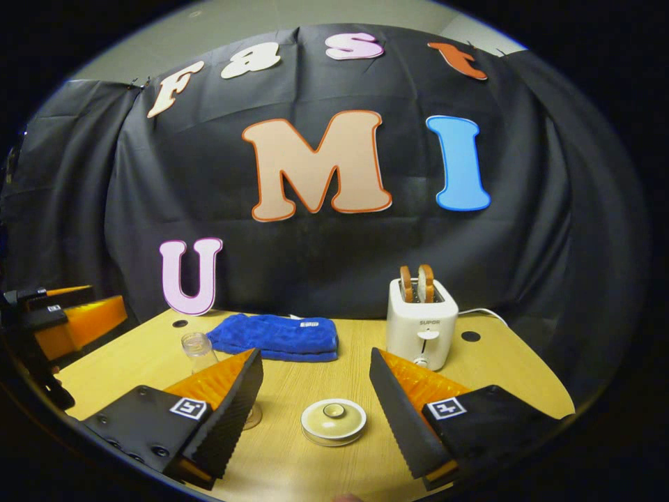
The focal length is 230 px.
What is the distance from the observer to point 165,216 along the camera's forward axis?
58.4cm

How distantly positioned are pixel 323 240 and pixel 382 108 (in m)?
0.48

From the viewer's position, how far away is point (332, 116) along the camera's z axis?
20.53 inches

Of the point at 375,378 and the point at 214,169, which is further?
the point at 214,169

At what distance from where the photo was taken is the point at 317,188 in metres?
0.58

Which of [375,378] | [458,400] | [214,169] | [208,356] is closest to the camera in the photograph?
[458,400]

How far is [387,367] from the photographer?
0.11 metres

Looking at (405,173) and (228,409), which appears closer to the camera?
(228,409)

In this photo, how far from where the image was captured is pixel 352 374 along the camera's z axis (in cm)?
39.5

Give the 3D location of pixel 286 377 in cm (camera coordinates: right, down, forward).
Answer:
(-9.6, 29.5, 38.3)

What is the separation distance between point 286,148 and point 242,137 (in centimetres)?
15.1

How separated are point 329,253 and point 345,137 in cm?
37.3

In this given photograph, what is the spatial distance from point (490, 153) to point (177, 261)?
1.04 m

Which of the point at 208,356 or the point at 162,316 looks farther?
the point at 162,316

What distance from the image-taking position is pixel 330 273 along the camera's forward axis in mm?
639

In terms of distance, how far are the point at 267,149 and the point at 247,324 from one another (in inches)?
22.04

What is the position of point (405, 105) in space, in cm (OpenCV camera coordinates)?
(21.4, -47.8, 49.4)

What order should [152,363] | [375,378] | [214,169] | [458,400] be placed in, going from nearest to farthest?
[458,400] → [375,378] → [152,363] → [214,169]

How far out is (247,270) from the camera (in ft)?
2.18

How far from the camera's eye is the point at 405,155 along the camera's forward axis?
0.53m

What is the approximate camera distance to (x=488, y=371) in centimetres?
31.9

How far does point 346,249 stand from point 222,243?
0.39 m

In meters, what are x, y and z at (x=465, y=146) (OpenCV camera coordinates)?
(0.375, -0.335, 0.488)
